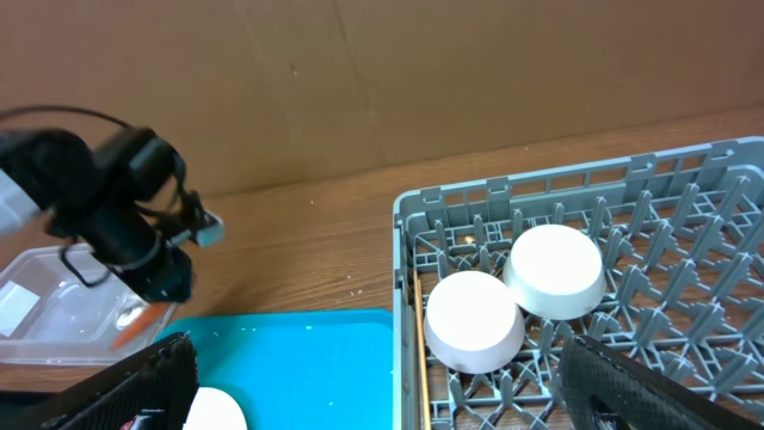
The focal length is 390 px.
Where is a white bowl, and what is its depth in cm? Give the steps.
Position in the image: (473, 318)
Endpoints: (475, 271), (475, 373)
Apparent span = 373 - 271 = 102 px
True span ≈ 11.1 cm
Distance = focal length × true span / apparent span = 390 × 11.1 / 102 = 42.4 cm
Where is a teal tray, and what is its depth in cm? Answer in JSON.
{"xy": [301, 363], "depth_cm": 54.2}
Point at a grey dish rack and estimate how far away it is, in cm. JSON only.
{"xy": [666, 204], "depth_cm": 54.8}
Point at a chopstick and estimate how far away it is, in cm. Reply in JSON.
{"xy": [418, 284], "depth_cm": 56.0}
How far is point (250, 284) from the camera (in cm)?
66.8
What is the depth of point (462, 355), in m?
0.414
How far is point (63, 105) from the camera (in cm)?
71.7
